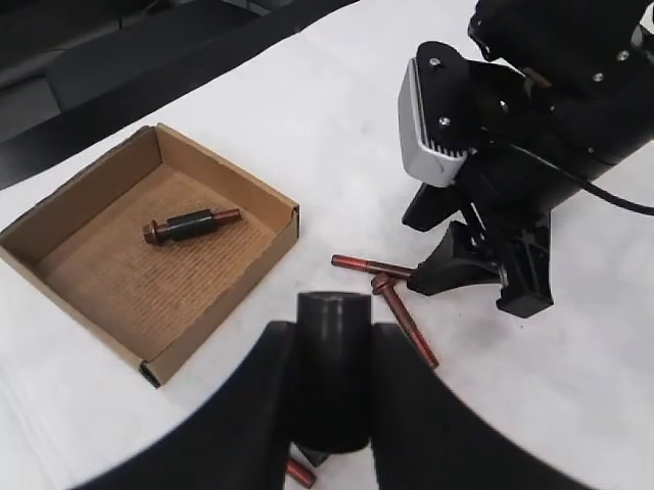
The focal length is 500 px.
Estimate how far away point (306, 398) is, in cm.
10.5
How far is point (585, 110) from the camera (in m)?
0.226
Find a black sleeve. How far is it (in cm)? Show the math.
Pixel: (331, 387)
Opposite edges: (329, 453), (336, 292)
Apparent size = √((336 - 329)² + (453 - 292)²) = 161 px
Real size ≈ 3.2 cm
Depth = focal length × real size / apparent size = 500 × 3.2 / 161 = 9.9 cm
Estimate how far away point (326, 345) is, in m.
0.104
